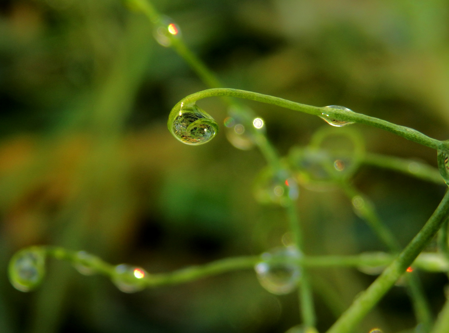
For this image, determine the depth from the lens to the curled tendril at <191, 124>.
3.5 cm
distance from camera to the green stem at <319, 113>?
3.2 cm
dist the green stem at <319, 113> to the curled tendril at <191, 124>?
0.7 cm
